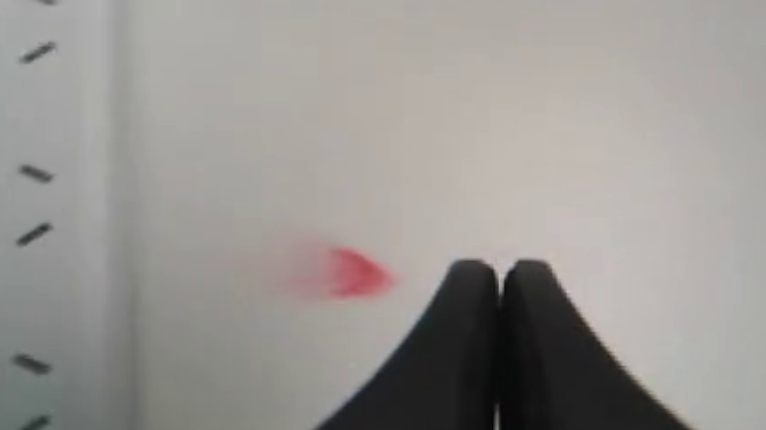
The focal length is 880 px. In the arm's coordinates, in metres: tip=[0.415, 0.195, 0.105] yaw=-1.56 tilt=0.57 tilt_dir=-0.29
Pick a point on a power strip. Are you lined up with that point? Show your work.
Power strip: pixel (9, 143)
Spot straight below the gripper: (399, 327)
Gap right in the picture ≈ -0.095 m
Gap up in the picture ≈ 0.043 m
Picture right, in the arm's axes = (cos(yaw), sin(yaw)) = (cos(-1.56), sin(-1.56)) = (0.011, -1.000)
Picture up, in the arm's axes = (-sin(yaw), cos(yaw)) = (1.000, 0.011)
Move = gap right × picture right + gap up × picture up = -0.095 × (0.011, -1.000) + 0.043 × (1.000, 0.011) = (0.042, 0.095) m
Target = tip + move = (0.415, 0.195) + (0.042, 0.095) = (0.457, 0.290) m
Distance to move = √(0.042² + 0.095²) = 0.104 m
Lined up (within 0.02 m)? 0.104 ≥ 0.02, so no
